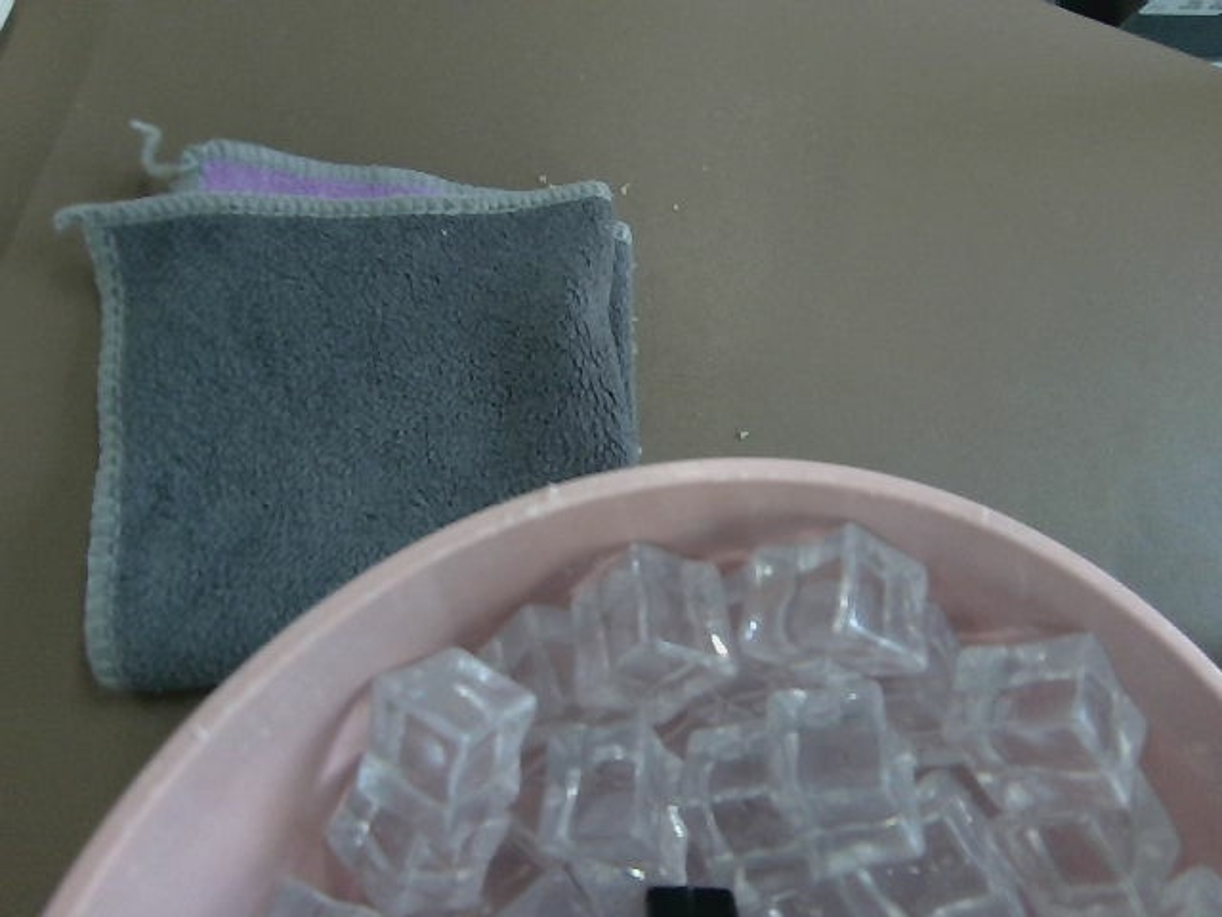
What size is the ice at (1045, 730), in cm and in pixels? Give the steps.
Physical size: about 2.9 cm
Edge pixels: (1038, 643), (1051, 805)
Size in the image = sqrt((1051 - 1038)^2 + (805 - 643)^2) = 163 px
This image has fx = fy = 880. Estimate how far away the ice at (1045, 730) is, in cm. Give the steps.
Distance = focal length * physical size / size in the image = 880 * 2.9 / 163 = 15.7 cm
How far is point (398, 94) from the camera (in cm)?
24.8
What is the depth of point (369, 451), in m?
0.210
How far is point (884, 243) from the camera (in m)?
0.267
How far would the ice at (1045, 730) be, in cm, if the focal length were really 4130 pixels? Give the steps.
Distance = focal length * physical size / size in the image = 4130 * 2.9 / 163 = 73.5 cm
